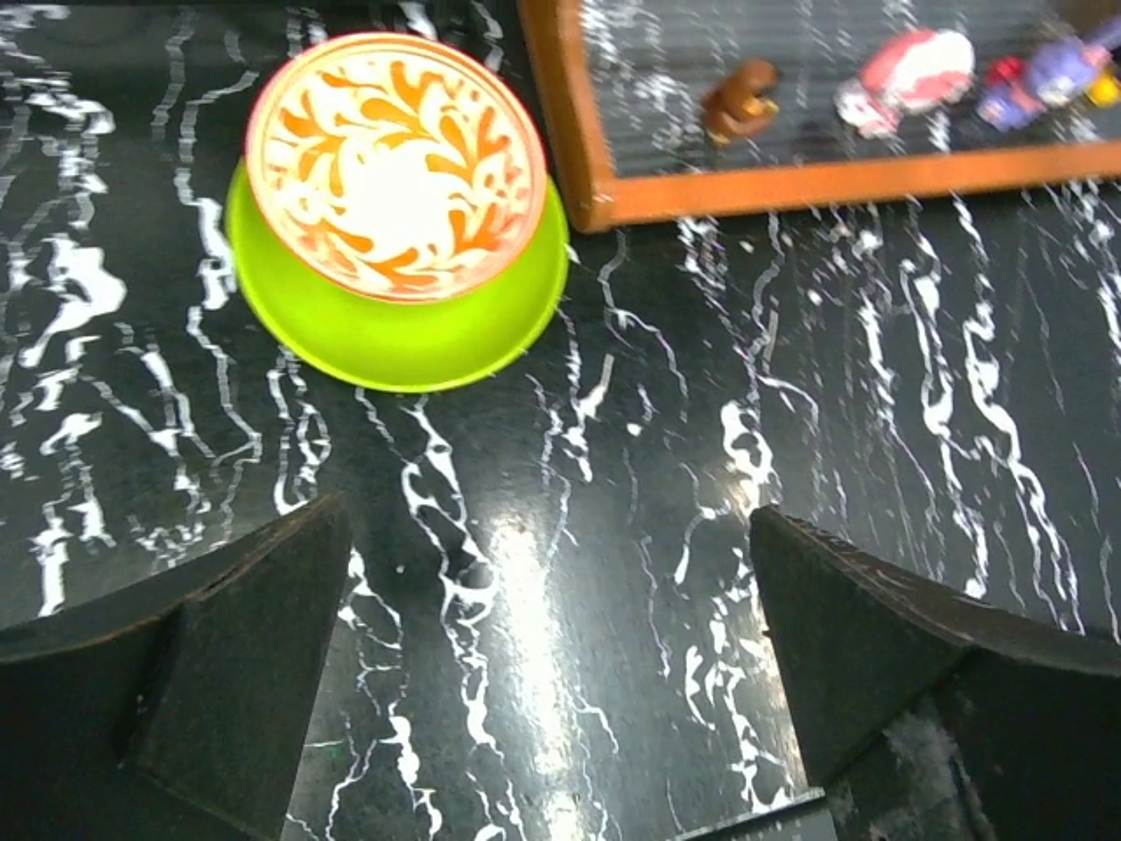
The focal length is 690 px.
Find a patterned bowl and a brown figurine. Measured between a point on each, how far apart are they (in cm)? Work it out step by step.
Patterned bowl: at (394, 162), depth ~ 31.2 cm
Brown figurine: at (738, 113), depth ~ 32.9 cm
Offset in the image plane ~ 16.5 cm
Depth offset = 32.9 - 31.2 = 1.7 cm
Straight-line distance = sqrt(offset in the image plane**2 + depth offset**2) = sqrt(16.5**2 + 1.7**2) = 16.6 cm
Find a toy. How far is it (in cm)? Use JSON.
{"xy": [920, 70], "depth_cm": 33.5}
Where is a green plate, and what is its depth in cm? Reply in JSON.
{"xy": [372, 342], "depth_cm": 30.9}
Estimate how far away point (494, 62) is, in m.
0.36
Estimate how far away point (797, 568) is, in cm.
12.2
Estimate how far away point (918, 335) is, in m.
0.40
